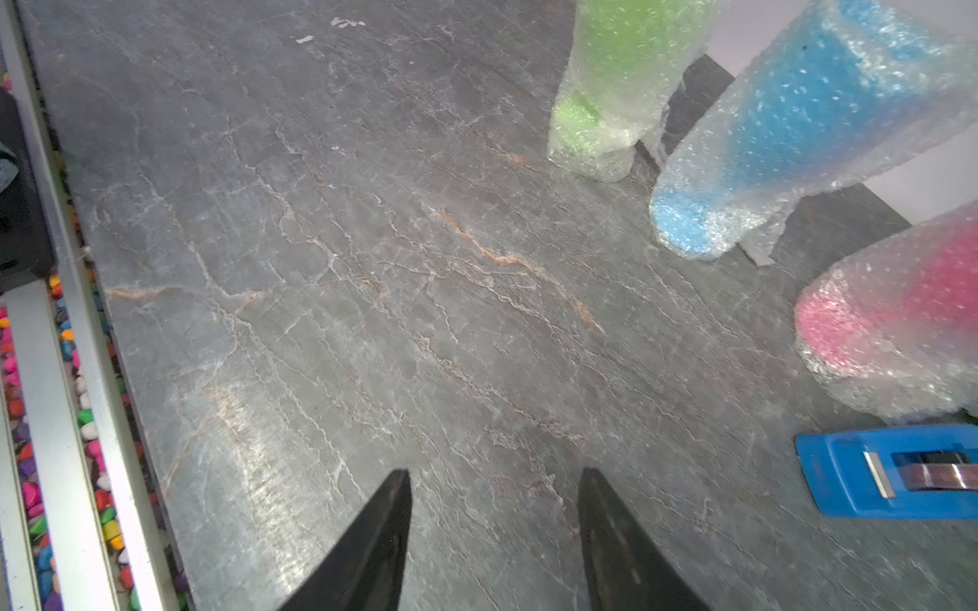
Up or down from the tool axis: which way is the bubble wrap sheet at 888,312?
down

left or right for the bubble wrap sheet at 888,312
right

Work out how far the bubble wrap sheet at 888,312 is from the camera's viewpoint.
26.1 cm

